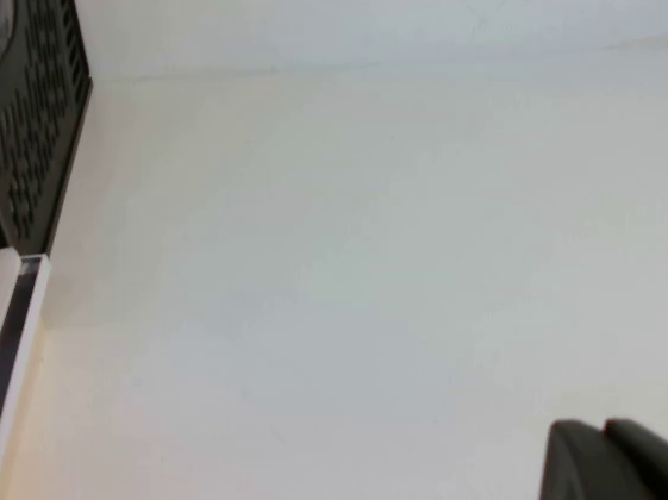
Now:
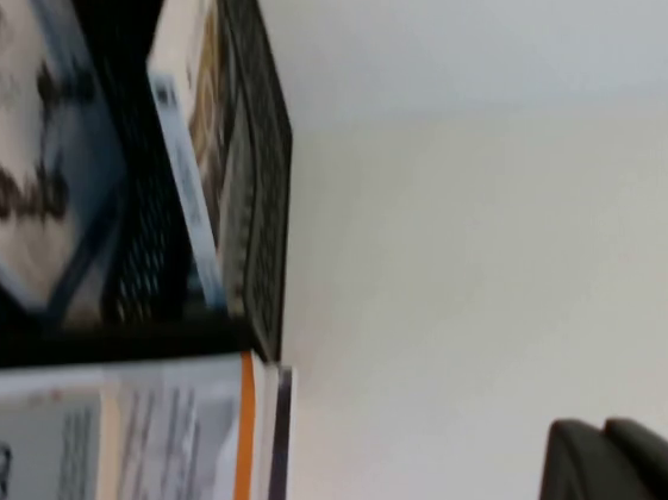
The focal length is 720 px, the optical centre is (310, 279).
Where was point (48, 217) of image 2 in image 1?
out of view
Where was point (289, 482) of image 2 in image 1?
[15, 377]
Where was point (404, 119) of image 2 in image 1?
[220, 92]
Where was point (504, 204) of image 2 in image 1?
[323, 155]
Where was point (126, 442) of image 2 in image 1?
out of view
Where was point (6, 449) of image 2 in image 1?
out of view
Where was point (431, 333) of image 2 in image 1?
[236, 261]
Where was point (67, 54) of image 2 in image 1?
out of view
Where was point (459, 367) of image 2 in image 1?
[266, 289]
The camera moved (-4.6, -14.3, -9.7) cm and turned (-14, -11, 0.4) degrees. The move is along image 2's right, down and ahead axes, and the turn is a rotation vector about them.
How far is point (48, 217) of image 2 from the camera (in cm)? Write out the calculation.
In image 1: out of view, so can't triangulate
Estimated depth: about 48.7 cm
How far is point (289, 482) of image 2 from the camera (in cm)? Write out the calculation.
In image 1: (15, 377)
Lens distortion: small
Corrected for the turn = (15, 377) rotated by (14, 11, -0.4) degrees = (168, 201)
Disparity in y = 201 - 482 = -281 px
Pixels from centre = 201 - 279 = -78 px
Depth = (focal length * move down - pixels from centre * move ahead) / disparity = (720 * (-14.3) - (-78) * (-9.7)) / (-281) = (-10296 - 756.6) / (-281) = -11052.6 / (-281) = 39.3 cm
